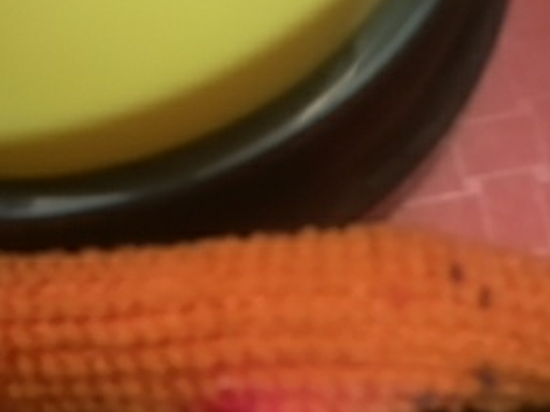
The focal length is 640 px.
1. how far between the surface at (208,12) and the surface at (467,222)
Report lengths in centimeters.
3.8 cm
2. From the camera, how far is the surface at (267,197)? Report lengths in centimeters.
5.2 cm
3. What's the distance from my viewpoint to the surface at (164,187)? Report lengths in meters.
0.047 m
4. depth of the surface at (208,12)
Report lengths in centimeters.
4.1 cm
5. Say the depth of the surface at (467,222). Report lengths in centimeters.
6.8 cm
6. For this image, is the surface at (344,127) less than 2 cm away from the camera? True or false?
false
